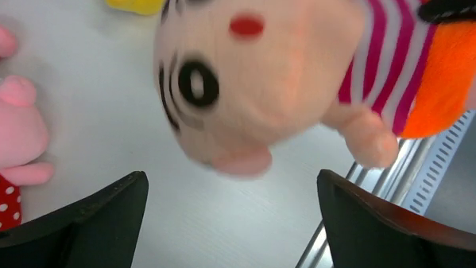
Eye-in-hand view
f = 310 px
- claw tip to the peach-headed toy located at column 271, row 48 distance: 0.06 metres
- side shift to align with the pink doll located at column 10, row 134: 0.23 metres to the left
- the pink doll located at column 10, row 134 depth (from camera): 0.32 metres
